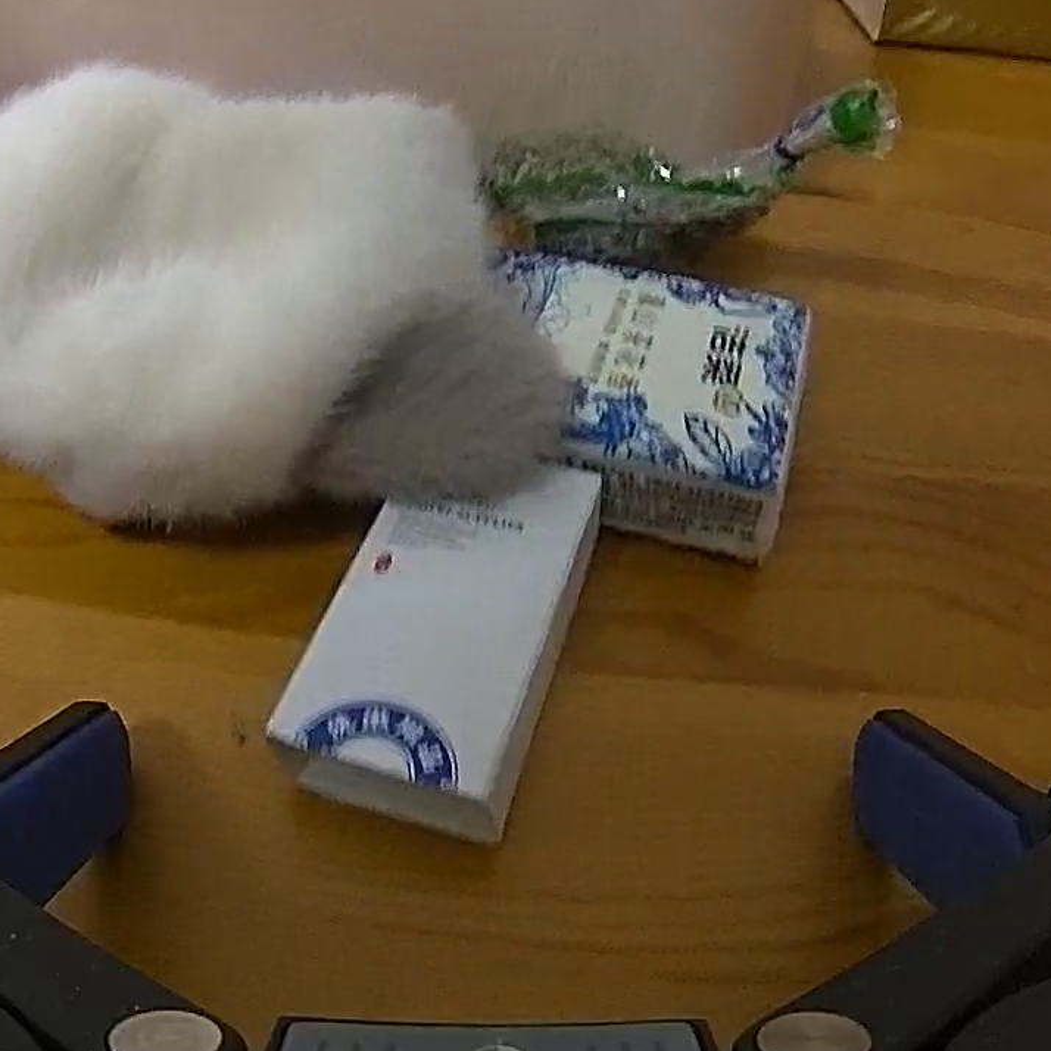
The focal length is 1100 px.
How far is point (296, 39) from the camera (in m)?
0.215
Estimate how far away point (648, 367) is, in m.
0.180
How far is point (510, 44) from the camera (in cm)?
21.4
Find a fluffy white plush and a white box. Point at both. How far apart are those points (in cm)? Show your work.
Fluffy white plush: pixel (175, 271), depth ≈ 16.6 cm
White box: pixel (412, 702), depth ≈ 14.4 cm
Offset in the image plane ≈ 7.3 cm
Depth offset = 16.6 - 14.4 = 2.2 cm
Total distance = sqrt(offset in the image plane^2 + depth offset^2) = sqrt(7.3^2 + 2.2^2) = 7.6 cm
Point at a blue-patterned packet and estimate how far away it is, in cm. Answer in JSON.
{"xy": [691, 370], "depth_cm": 17.9}
